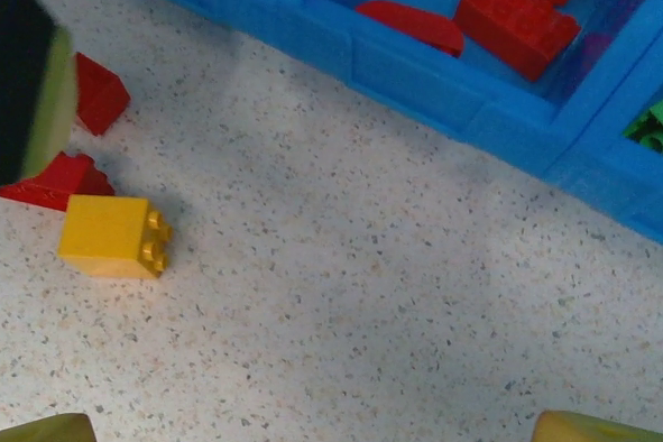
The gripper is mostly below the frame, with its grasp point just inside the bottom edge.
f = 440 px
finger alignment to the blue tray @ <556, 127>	right 10.1 cm, up 4.7 cm
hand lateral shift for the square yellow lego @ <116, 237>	left 9.0 cm
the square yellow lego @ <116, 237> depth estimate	20.3 cm
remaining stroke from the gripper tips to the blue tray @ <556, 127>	11.9 cm
